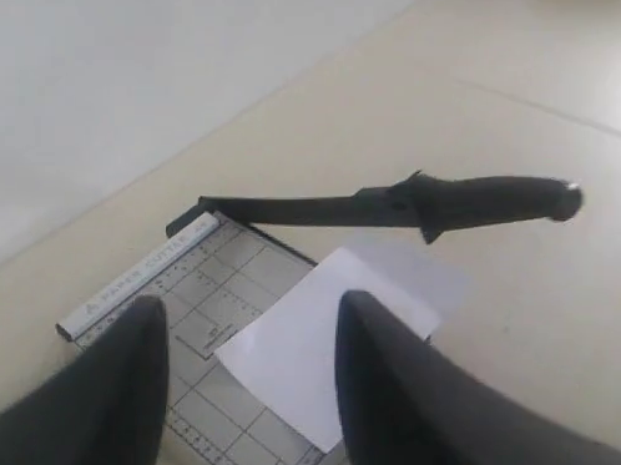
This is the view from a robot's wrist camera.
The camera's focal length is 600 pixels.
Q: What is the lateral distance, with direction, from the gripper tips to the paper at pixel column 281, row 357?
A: right by 30 millimetres
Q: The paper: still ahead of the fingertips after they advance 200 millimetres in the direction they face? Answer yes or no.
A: yes
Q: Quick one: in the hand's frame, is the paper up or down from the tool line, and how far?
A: down by 195 millimetres
